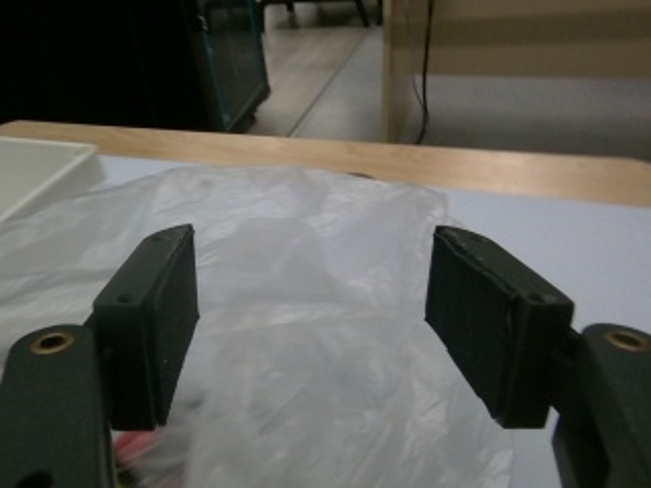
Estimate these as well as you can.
I need to know which is nearer the camera, the surface at (481, 163) or the surface at (605, 118).
Answer: the surface at (481, 163)
I need to know which is nearer the camera, the surface at (342, 47) or the surface at (76, 104).
Answer: the surface at (76, 104)
I need to know which is nearer the camera, the surface at (560, 375) or the surface at (210, 82).
Answer: the surface at (560, 375)
Work out how far the surface at (208, 41) is from the camera's viewpoint. In cm, please. Say it as you would aloud.
Answer: one hundred fifty centimetres
